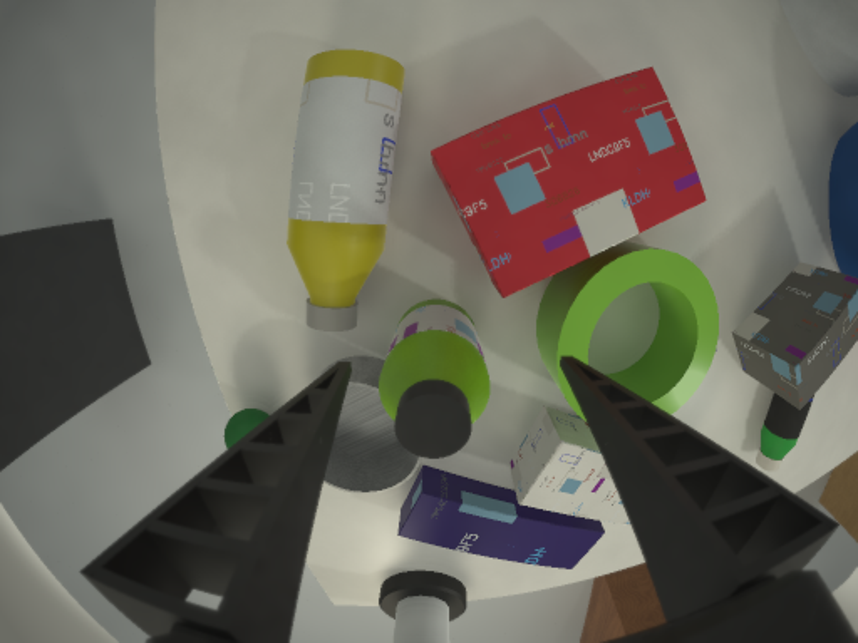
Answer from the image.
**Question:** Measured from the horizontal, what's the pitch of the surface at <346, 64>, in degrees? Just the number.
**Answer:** 4

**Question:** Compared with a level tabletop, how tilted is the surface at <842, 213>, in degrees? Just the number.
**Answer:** 67

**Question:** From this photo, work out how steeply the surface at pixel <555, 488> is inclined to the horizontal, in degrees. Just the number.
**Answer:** 0

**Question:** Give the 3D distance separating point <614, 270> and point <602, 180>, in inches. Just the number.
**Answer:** 2

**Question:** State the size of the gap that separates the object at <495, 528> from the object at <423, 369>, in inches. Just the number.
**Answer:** 3

